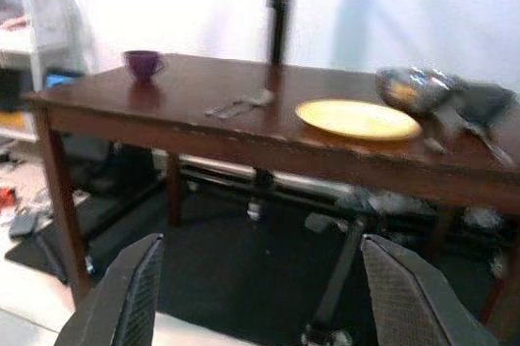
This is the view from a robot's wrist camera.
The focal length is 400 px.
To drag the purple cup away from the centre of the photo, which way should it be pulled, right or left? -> Left.
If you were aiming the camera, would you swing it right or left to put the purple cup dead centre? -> Left.
